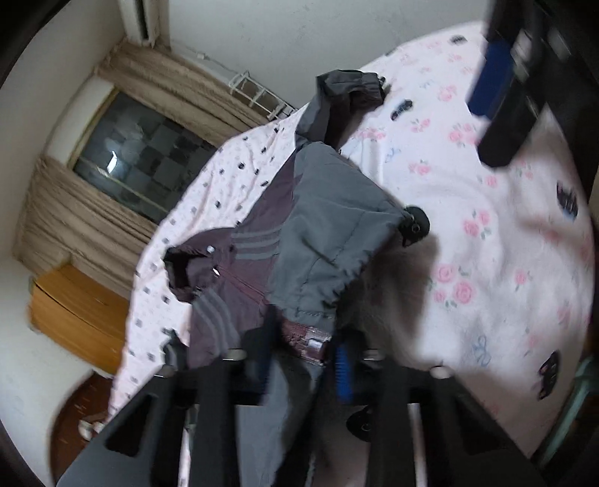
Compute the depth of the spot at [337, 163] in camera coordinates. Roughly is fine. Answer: 18 cm
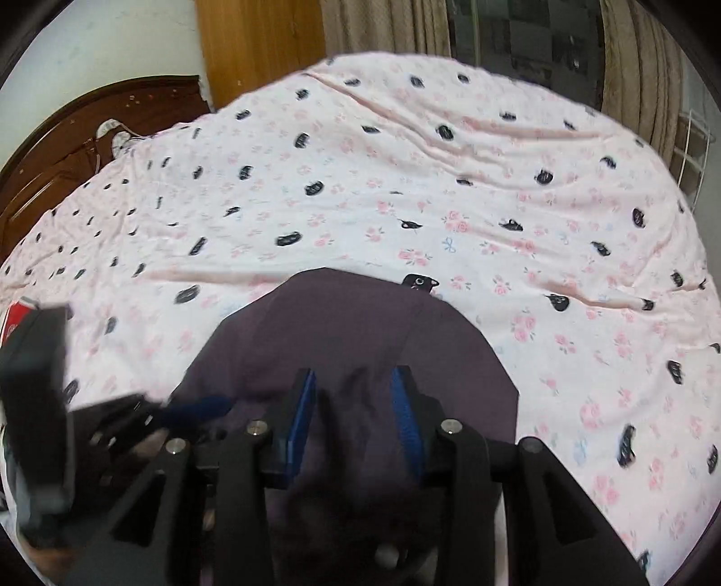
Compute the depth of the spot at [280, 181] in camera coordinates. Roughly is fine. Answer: 45 cm
